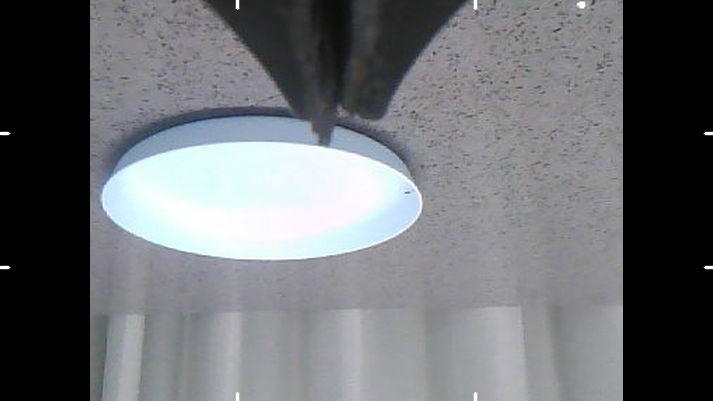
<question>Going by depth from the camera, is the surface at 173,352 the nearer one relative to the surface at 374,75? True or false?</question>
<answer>False</answer>
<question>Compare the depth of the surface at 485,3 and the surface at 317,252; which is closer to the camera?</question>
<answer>The surface at 485,3</answer>
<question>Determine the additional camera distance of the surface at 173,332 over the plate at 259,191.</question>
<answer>Approximately 320 mm</answer>
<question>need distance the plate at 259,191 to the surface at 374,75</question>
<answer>Approximately 332 mm</answer>
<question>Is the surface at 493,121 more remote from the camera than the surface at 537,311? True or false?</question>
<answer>False</answer>
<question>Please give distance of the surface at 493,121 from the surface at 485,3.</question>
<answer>Approximately 97 mm</answer>
